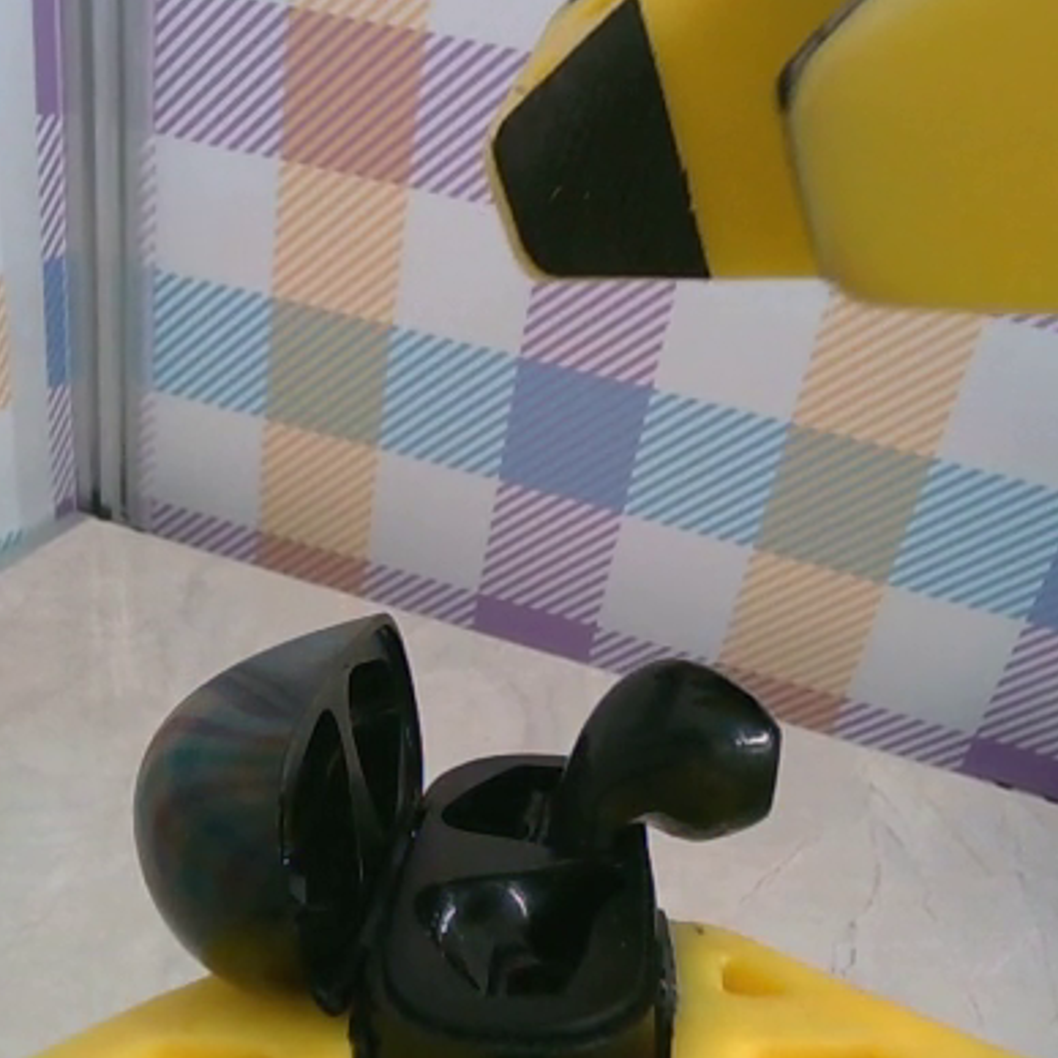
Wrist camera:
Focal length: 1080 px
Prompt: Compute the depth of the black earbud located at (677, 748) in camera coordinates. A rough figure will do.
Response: ~9 cm

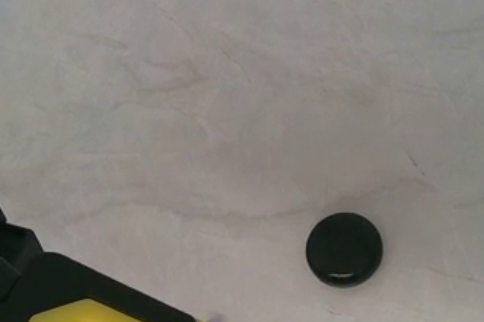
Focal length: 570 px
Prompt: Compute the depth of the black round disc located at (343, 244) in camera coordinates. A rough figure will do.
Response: ~37 cm

